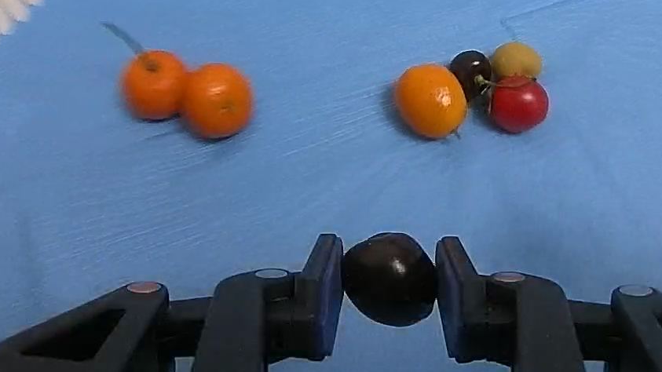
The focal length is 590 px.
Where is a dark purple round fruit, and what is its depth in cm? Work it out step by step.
Position in the image: (389, 272)
Endpoints: (388, 233), (388, 325)
Apparent size = 325 - 233 = 92 px
Real size: about 2.2 cm
Depth = focal length * real size / apparent size = 590 * 2.2 / 92 = 14.1 cm
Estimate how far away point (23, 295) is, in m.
0.24
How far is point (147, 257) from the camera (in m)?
0.26
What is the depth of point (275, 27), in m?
0.35
